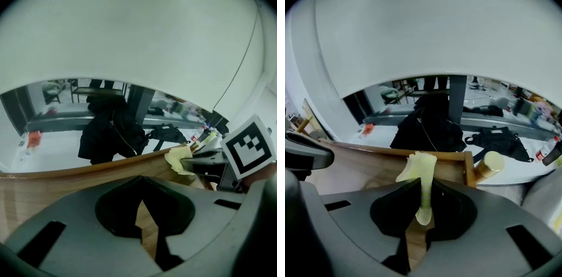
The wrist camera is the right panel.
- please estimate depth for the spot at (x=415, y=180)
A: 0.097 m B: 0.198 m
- A
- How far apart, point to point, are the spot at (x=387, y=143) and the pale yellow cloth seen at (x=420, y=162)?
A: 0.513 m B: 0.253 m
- A
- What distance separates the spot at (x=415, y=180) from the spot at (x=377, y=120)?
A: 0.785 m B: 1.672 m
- A
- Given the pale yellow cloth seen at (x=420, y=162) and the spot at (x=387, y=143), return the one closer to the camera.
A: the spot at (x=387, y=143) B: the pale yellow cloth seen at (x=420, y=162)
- B
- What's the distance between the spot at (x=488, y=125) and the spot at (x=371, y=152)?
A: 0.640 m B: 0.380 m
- A
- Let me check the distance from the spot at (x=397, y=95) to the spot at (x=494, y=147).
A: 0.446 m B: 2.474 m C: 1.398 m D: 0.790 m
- C
